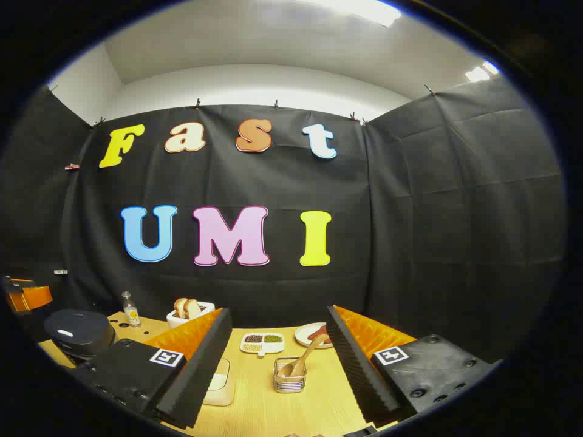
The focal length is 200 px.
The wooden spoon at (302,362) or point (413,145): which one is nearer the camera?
wooden spoon at (302,362)
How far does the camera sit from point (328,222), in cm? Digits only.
104.2
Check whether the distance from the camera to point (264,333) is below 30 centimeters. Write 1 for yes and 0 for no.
0
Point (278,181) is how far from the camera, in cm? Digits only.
101.5
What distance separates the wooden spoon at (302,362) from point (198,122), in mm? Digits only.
1297
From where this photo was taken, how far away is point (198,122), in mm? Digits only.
904
